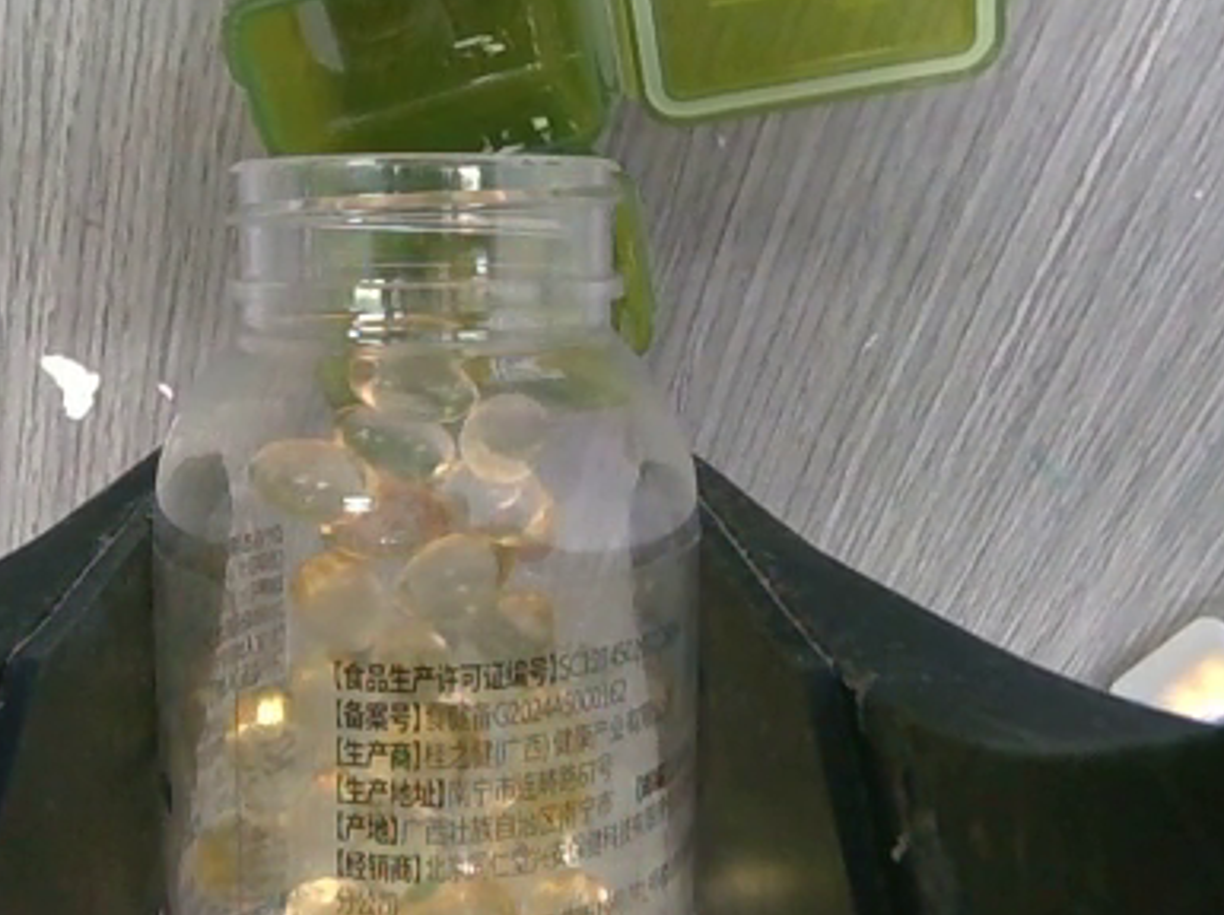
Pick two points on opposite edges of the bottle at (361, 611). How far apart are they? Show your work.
Actual span ≈ 4.7 cm
Edges: (157, 611), (694, 611)
Apparent span = 694 − 157 = 537 px
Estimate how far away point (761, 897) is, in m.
0.09
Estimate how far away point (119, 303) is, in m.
0.17
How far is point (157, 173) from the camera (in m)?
0.16
